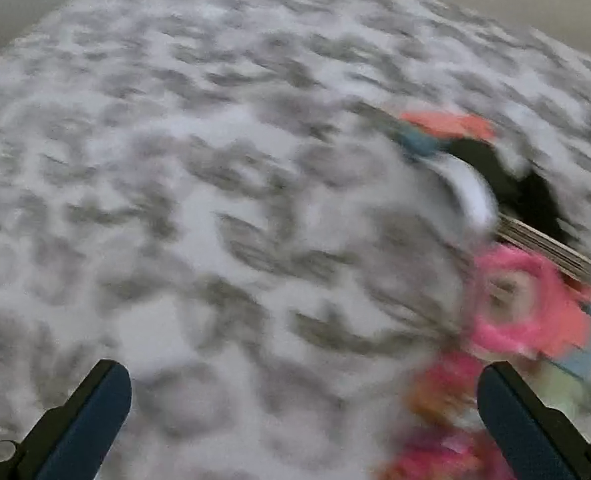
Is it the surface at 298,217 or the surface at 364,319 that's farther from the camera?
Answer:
The surface at 298,217
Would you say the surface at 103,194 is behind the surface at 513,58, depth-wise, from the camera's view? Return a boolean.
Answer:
False
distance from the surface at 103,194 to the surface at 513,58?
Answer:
Approx. 436 mm
